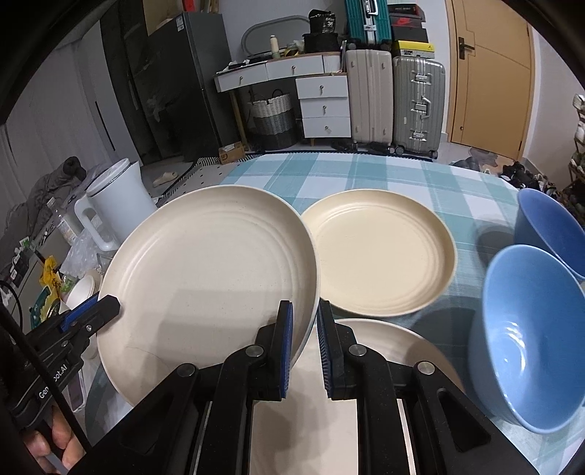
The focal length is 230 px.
### What is the distance between the camera and pixel [419, 304]?
211 millimeters

### what is distance of pixel [139, 331] to the camera
147 millimeters

### the depth at pixel [176, 410]?
44 millimeters

### Camera-to-pixel [149, 110] range?
1697 millimeters

### What is the depth value of pixel [177, 206]?
202 millimeters

